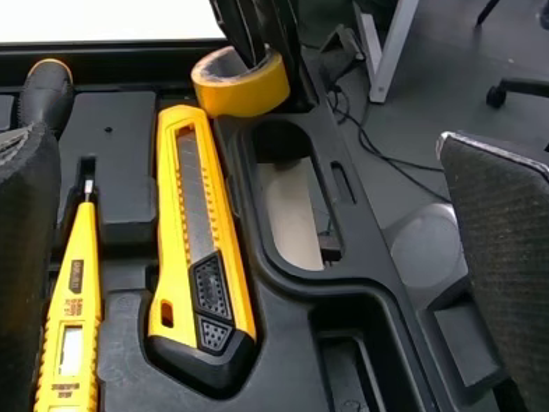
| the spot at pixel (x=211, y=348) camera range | 18.2 centimetres |
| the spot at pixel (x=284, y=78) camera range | 26.1 centimetres |
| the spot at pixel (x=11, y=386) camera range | 6.9 centimetres |
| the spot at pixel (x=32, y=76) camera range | 26.1 centimetres |
